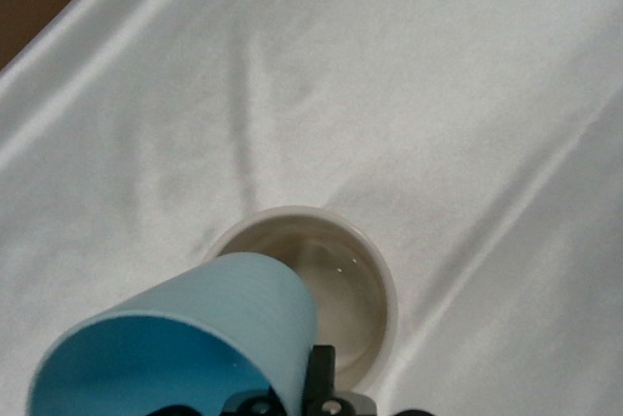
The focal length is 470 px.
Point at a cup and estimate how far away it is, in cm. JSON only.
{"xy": [176, 357], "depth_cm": 18.9}
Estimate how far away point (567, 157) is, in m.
0.296
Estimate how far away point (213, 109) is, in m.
0.322
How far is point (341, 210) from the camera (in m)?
0.302
